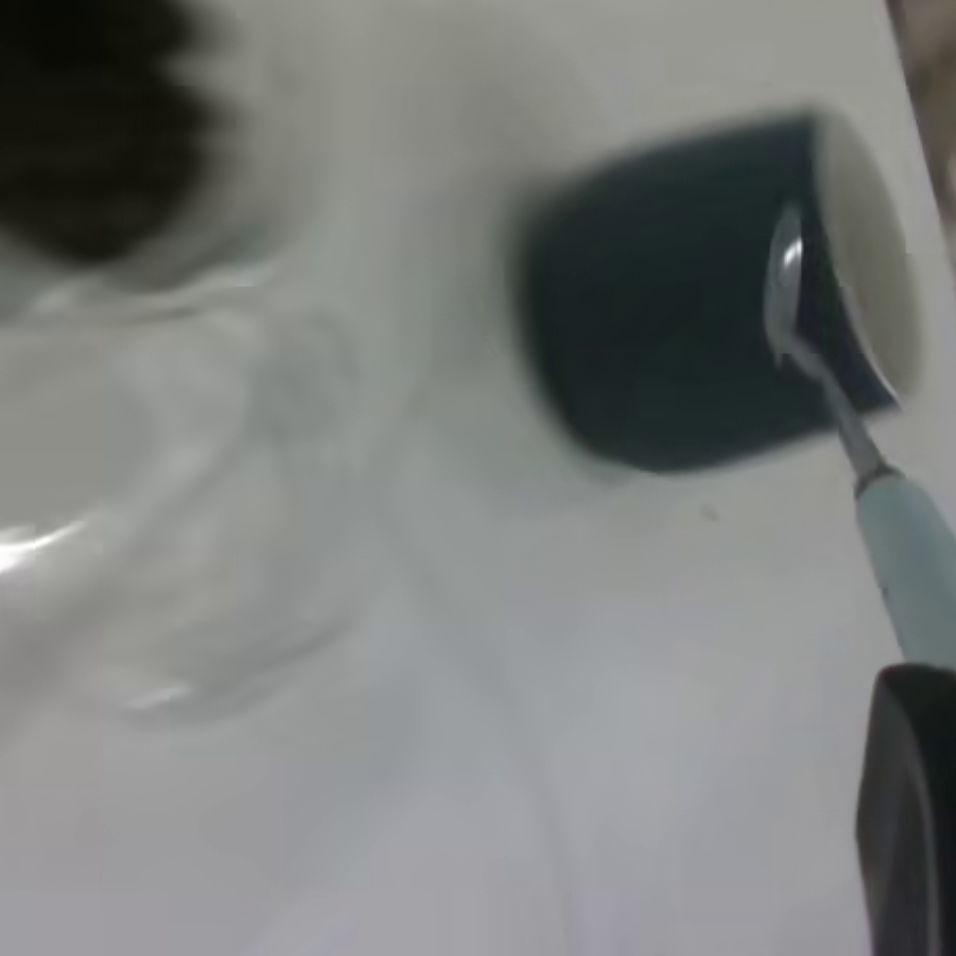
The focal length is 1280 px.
**need width of the grey cup
Roughly is fine.**
Around 11 cm.

**How far from the camera would you say the grey cup is? Roughly is fine.**
Around 33 cm.

